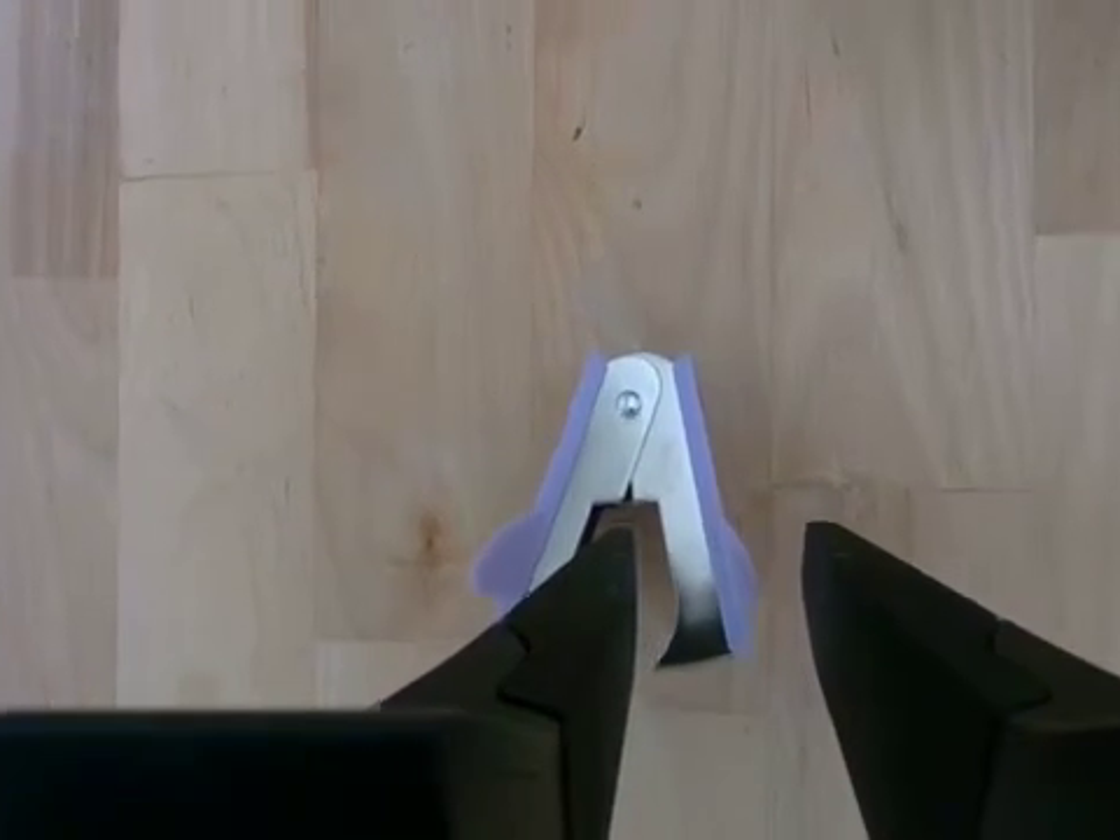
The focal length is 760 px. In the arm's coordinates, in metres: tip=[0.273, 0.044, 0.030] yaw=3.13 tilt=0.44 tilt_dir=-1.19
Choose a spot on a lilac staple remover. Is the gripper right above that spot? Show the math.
Lilac staple remover: at (640, 477)
Spot straight below the gripper: (729, 538)
Offset right in the image ≈ -0.016 m
Offset up in the image ≈ 0.011 m
Image right, in the arm's axes = (cos(yaw), sin(yaw)) = (cos(3.13), sin(3.13)) = (-1.000, 0.012)
Image up, in the arm's axes = (-sin(yaw), cos(yaw)) = (-0.012, -1.000)
Move = offset right · image right + offset up · image up = -0.016 · (-1.000, 0.012) + 0.011 · (-0.012, -1.000) = (0.016, -0.011) m
Goal = tip + move = (0.273, 0.044) + (0.016, -0.011) = (0.289, 0.033) m
Distance to move = √(0.016² + (-0.011)²) = 0.019 m
Lined up (within 0.02 m)? 0.019 < 0.02, so yes
